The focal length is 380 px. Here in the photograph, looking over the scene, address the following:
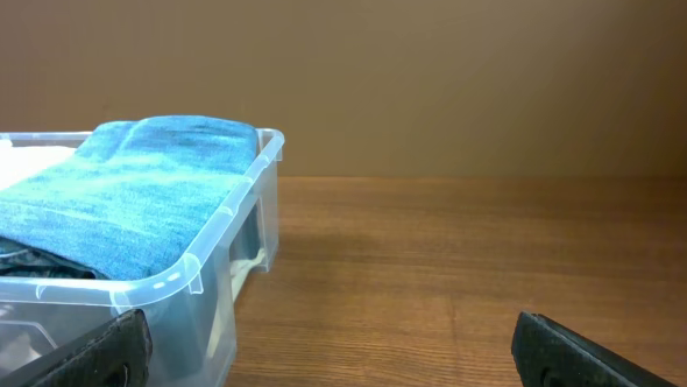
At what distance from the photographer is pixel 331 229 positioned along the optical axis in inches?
19.24

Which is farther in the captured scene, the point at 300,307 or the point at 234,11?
the point at 234,11

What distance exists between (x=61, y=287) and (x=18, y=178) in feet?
0.716

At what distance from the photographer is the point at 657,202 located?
518mm

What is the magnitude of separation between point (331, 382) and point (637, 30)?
0.584 meters

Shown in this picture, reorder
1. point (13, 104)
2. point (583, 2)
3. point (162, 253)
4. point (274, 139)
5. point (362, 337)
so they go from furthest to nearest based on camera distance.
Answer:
point (13, 104), point (583, 2), point (274, 139), point (362, 337), point (162, 253)

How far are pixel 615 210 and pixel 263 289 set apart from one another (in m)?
0.467

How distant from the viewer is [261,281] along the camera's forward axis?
402 mm

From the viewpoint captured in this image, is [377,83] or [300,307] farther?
[377,83]

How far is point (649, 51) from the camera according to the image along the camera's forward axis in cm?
51.3

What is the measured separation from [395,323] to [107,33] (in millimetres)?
582

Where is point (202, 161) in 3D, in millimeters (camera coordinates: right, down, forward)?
(-141, -32, 374)

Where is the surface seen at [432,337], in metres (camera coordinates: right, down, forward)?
(0.077, 0.124, 0.326)

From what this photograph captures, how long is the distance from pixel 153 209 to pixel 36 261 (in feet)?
0.252

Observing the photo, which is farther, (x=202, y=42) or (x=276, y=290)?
(x=202, y=42)

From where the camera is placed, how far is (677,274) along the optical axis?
0.385 metres

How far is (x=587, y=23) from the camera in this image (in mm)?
504

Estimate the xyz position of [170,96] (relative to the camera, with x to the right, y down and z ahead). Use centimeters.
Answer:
(-27.7, -15.5, 59.8)

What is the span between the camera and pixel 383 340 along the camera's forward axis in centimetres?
32.4

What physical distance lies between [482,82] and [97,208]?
50.4 cm

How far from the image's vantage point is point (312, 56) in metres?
0.553

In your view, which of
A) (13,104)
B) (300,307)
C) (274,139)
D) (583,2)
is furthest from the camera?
(13,104)

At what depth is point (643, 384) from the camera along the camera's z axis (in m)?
0.061
